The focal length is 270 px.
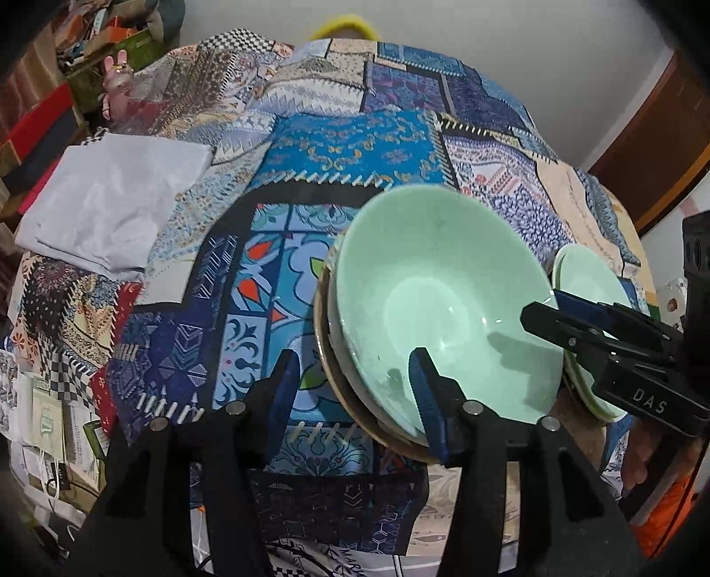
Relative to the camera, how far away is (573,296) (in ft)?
0.494

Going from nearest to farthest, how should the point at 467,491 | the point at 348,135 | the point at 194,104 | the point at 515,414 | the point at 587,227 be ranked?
the point at 467,491
the point at 515,414
the point at 348,135
the point at 587,227
the point at 194,104

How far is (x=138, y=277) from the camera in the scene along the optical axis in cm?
31.3

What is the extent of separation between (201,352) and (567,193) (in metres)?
0.528

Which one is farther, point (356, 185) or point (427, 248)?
point (356, 185)

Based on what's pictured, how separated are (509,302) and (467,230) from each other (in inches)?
2.18

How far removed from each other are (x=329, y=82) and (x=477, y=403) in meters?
0.547

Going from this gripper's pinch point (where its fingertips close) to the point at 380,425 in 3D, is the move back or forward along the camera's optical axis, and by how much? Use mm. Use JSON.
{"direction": "back", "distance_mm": 25}

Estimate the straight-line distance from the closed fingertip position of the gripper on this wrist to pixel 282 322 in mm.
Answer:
58

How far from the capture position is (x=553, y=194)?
1.034 ft

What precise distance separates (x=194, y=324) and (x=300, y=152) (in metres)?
0.189

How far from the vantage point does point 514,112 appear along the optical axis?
512 mm

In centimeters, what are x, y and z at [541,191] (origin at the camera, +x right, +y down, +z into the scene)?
(26.5, -13.6, 30.5)

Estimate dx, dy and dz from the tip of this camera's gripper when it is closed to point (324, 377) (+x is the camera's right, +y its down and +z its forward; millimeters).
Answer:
(-18, 18, 22)

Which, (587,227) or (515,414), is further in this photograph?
(587,227)

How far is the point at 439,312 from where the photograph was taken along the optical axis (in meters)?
0.163

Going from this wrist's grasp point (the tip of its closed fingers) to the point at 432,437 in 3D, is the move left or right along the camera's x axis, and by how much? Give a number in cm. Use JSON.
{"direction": "right", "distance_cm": 2.4}

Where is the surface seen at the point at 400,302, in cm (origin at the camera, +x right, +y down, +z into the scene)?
(2.6, 0.9, 15.7)

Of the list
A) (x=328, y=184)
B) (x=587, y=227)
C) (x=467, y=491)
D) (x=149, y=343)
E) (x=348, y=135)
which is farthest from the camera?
(x=587, y=227)

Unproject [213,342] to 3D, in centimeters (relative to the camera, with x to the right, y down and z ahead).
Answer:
(-8.9, 3.5, 15.2)

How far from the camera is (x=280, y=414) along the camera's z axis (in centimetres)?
8.2

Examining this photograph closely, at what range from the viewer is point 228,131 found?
14.05 inches

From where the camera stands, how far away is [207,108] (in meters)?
0.502

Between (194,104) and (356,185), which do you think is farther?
(194,104)

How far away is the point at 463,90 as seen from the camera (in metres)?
0.528

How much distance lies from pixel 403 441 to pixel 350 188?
19.6 cm

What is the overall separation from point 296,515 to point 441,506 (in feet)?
0.293
